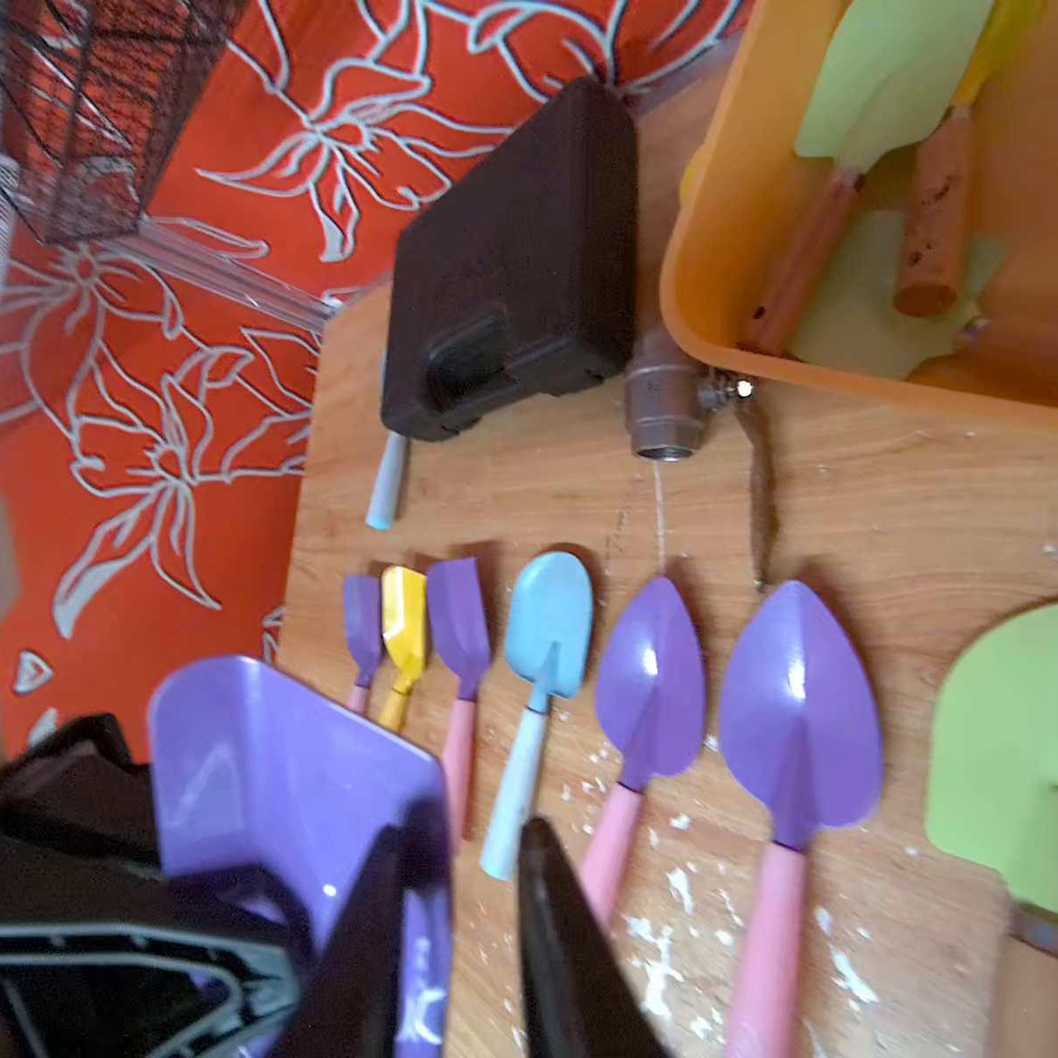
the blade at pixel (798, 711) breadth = 0.074 meters.
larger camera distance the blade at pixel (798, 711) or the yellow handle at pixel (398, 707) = The yellow handle.
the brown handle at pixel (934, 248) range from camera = 0.245 meters.
